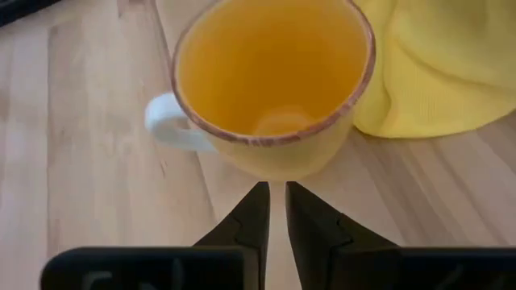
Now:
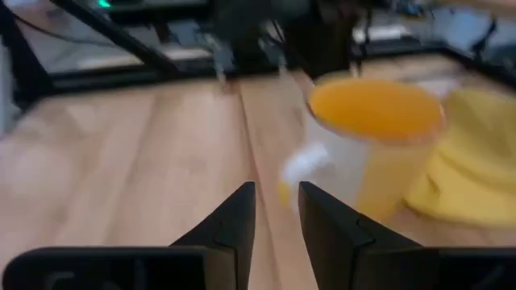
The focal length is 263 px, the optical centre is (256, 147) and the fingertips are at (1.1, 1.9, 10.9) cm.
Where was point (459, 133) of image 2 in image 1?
[422, 3]
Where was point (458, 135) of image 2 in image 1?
[420, 6]
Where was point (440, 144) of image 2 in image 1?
[395, 22]
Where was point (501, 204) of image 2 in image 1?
[460, 105]
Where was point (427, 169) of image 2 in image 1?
[382, 69]
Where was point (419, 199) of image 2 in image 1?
[370, 120]
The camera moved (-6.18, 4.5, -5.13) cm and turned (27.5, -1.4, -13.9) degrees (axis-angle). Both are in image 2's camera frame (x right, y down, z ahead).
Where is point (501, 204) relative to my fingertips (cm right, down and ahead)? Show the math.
In image 1: (460, 105)
Lens distortion: small
Corrected for the turn = (460, 105) rotated by (-27.5, 1.4, 13.9) degrees = (478, 293)
Disparity in y = 293 − 204 = 89 px
Pixels from centre = 293 − 147 = 146 px
Depth = (focal length × move down − pixels from centre × move ahead) ÷ disparity = (263 × 4.5 − 146 × (-5.13)) ÷ 89 = (1183.5 − (-748.98)) ÷ 89 = 1932.48 ÷ 89 = 21.7 cm
Right of the camera ≈ 20.6 cm
Down from the camera ≈ 4.8 cm
Offset = (right, down, depth) − fingertips = (20.6, 4.8, 21.7) − (1.1, 1.9, 10.9) = (19.5, 2.9, 10.8) cm
Between the fingers? no
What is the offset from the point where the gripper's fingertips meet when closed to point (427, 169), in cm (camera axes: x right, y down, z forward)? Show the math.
In image 1: (382, 69)
Lens distortion: small
Corrected for the turn = (382, 69) rotated by (-27.5, 1.4, 13.9) degrees = (390, 231)
Disparity in y = 231 − 169 = 62 px
Pixels from centre = 231 − 147 = 84 px
Depth = (focal length × move down − pixels from centre × move ahead) ÷ disparity = (263 × 4.5 − 84 × (-5.13)) ÷ 62 = (1183.5 − (-430.92)) ÷ 62 = 1614.42 ÷ 62 = 26.0 cm
Right of the camera ≈ 17.2 cm
Down from the camera ≈ 2.2 cm
Offset = (right, down, depth) − fingertips = (17.2, 2.2, 26.0) − (1.1, 1.9, 10.9) = (16.1, 0.3, 15.1) cm
Between the fingers? no
